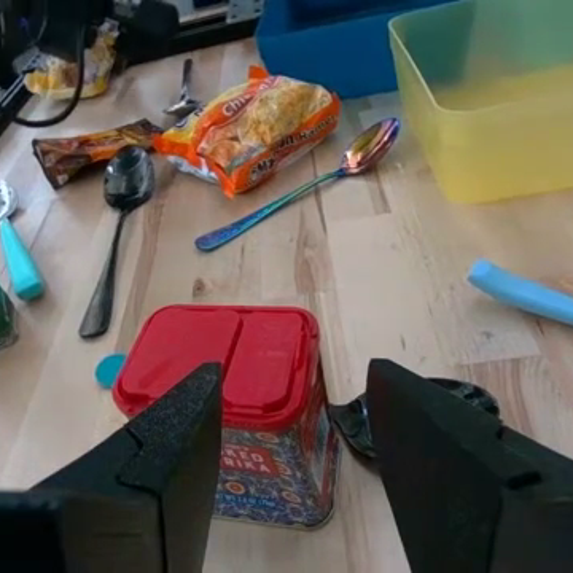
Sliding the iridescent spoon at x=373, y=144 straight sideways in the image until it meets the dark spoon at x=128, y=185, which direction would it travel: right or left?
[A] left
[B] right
[A]
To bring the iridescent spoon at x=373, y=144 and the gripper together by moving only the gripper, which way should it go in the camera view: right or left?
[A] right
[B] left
[A]
